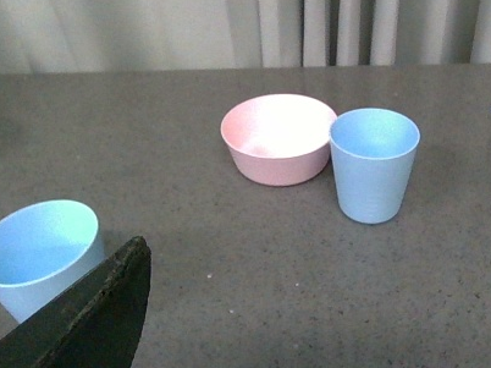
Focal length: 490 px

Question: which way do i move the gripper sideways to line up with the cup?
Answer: right

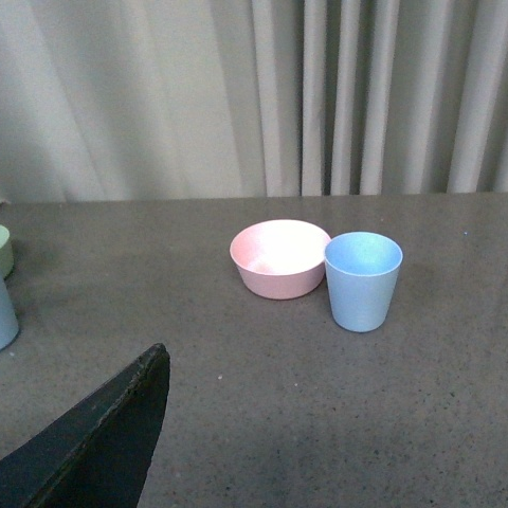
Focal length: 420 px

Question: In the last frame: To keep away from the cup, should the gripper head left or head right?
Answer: left

